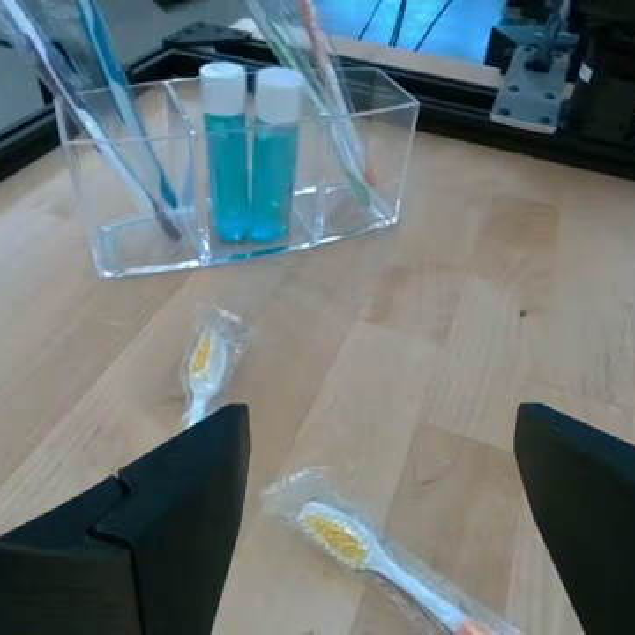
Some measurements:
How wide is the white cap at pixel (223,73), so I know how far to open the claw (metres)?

That'd be about 0.022 metres.

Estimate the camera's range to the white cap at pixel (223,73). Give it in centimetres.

It's about 27.9 centimetres away.

